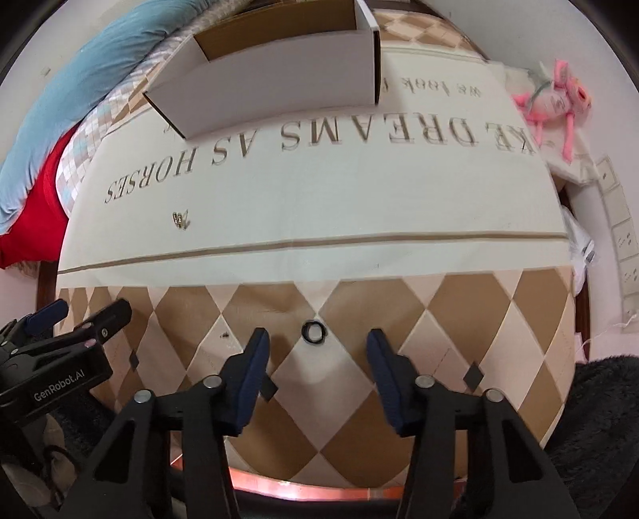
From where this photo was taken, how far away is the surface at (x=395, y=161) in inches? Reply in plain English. The camera is 5.7 inches from the surface at (x=395, y=161).
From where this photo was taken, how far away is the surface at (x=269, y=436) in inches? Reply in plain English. The camera is 4.8 inches from the surface at (x=269, y=436).
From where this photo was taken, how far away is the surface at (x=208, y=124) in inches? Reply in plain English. The camera is 6.7 inches from the surface at (x=208, y=124).
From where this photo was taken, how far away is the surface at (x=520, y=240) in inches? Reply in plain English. The camera is 4.8 inches from the surface at (x=520, y=240).
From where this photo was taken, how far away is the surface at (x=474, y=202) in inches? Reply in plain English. The camera is 5.2 inches from the surface at (x=474, y=202).
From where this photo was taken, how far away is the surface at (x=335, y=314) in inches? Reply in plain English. The camera is 5.2 inches from the surface at (x=335, y=314).
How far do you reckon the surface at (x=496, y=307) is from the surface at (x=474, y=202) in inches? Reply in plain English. Around 2.7 inches.
